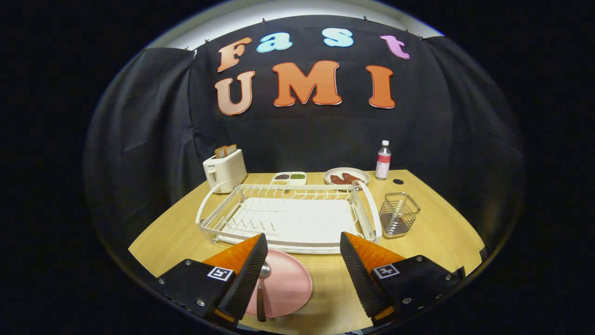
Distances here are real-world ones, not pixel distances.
d(the point at (399,202), the point at (205,169)): 26.7 inches
the point at (187,208) depth: 18.5 inches
deeper object, the dish rack at (288,216) vs the point at (409,239): the dish rack at (288,216)
camera depth of the point at (205,169): 20.5 inches
larger camera distance the point at (399,202) or the point at (348,283): the point at (399,202)
